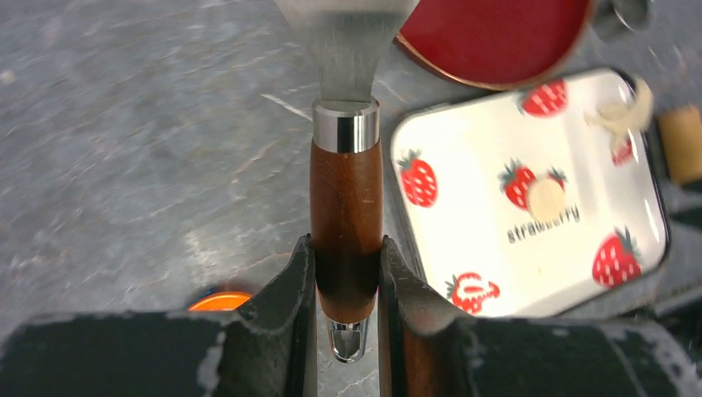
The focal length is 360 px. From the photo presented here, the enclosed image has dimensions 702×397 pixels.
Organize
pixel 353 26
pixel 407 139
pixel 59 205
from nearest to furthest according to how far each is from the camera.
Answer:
pixel 353 26
pixel 59 205
pixel 407 139

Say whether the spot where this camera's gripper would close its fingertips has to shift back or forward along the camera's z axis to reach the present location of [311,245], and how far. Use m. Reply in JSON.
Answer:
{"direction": "back", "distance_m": 0.021}

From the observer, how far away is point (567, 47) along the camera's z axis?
420 mm

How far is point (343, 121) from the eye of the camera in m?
0.098

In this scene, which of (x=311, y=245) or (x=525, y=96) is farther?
(x=525, y=96)

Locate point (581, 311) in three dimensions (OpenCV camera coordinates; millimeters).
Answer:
(275, 136, 436)

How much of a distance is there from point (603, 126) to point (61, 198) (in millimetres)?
587

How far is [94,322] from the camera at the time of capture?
0.033 meters

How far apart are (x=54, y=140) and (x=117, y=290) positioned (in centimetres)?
13.5

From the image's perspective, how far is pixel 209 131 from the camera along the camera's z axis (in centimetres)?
32.6

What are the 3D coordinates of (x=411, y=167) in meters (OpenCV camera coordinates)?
(0.057, -0.034, 0.376)

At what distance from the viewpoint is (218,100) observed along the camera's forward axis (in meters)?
0.329

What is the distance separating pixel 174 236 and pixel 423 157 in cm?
25.3

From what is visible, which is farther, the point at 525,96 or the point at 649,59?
the point at 649,59

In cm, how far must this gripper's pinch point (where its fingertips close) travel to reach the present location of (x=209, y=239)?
21.8

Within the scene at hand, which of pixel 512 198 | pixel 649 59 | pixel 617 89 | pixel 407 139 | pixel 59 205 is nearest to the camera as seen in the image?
pixel 59 205

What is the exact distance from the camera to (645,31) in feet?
1.588

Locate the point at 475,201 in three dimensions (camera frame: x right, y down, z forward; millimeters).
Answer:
(131, 1, 397)

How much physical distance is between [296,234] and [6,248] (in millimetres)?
229

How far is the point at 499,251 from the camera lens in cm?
40.4

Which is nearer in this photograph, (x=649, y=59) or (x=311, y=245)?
(x=311, y=245)

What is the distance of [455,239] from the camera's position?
0.388 meters

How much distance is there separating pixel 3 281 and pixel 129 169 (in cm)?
12.5

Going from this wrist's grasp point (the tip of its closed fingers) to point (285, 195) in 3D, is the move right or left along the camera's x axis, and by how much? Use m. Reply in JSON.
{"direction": "left", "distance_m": 0.066}

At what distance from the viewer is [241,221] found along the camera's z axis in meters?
0.331

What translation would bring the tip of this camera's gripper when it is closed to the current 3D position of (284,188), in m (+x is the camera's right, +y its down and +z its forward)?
(-0.067, -0.029, 0.194)
